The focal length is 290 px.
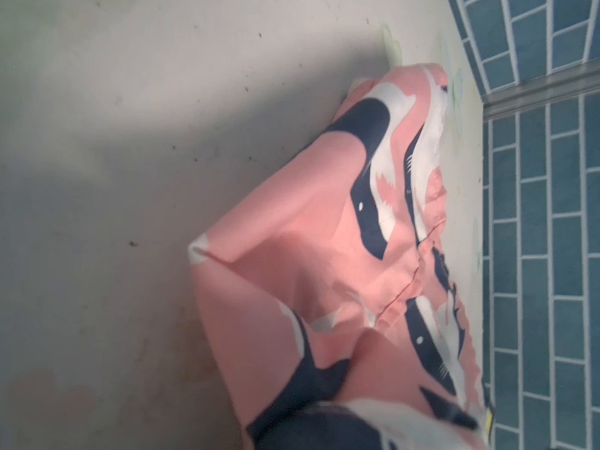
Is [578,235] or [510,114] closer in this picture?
[578,235]

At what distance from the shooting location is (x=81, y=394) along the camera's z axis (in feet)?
0.208

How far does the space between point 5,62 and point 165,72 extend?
0.033 m

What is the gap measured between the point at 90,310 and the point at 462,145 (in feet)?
1.400

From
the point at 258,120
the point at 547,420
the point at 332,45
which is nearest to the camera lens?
the point at 258,120

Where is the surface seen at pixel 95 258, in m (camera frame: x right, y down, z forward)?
(-0.047, 0.007, 0.068)

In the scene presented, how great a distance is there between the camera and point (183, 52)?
0.088 metres

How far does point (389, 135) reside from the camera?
0.387ft

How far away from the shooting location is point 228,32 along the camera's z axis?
0.100m

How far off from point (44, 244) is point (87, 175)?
1.7 centimetres

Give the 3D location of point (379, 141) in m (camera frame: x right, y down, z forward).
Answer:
(0.030, -0.029, 0.112)

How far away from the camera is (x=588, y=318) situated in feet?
1.467

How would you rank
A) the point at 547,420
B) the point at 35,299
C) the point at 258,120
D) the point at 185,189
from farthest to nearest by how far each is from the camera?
the point at 547,420 > the point at 258,120 > the point at 185,189 > the point at 35,299

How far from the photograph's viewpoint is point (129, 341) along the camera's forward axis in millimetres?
71

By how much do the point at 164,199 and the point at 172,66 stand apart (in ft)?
0.115

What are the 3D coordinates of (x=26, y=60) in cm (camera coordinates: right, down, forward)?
(-5.6, -3.1, 6.2)

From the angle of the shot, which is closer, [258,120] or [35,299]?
[35,299]

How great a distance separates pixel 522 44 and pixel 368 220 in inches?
19.10

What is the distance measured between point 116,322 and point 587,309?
2.061 feet

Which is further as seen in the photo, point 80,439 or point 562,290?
point 562,290

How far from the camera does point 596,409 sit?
0.428 metres

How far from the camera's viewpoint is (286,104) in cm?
12.0

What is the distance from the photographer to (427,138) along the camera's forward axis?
0.148m
